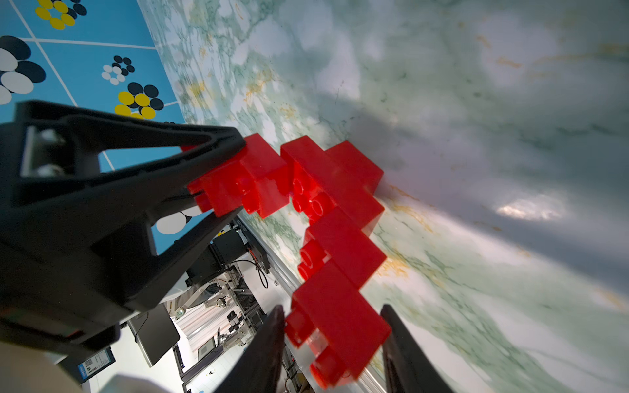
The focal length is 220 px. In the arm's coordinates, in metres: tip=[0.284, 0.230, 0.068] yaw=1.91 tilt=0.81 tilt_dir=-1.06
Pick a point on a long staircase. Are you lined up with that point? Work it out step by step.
Long staircase: at (340, 245)
Spot straight below the gripper: (404, 240)
Error right in the picture ≈ -0.005 m
Error up in the picture ≈ 0.028 m (measured parallel to the ground, though from here the point appears below the landing spot)
Picture right, in the arm's axes = (cos(yaw), sin(yaw)) = (cos(1.91), sin(1.91)) = (-0.333, 0.943)
Picture up, in the arm's axes = (-sin(yaw), cos(yaw)) = (-0.943, -0.333)
Move = error right × picture right + error up × picture up = -0.005 × (-0.333, 0.943) + 0.028 × (-0.943, -0.333) = (-0.025, -0.014) m
Goal = tip + move = (0.284, 0.230) + (-0.025, -0.014) = (0.259, 0.216) m
Distance to move = √((-0.025)² + (-0.014)²) = 0.029 m
Lined up (within 0.02 m)? 0.029 ≥ 0.02, so no
